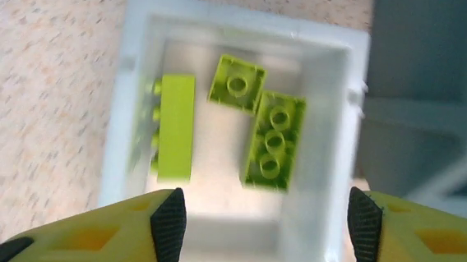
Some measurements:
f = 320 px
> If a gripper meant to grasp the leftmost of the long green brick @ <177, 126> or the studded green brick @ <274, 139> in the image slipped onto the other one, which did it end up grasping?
The studded green brick.
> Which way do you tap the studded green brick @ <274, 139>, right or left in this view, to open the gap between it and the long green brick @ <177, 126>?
Right.
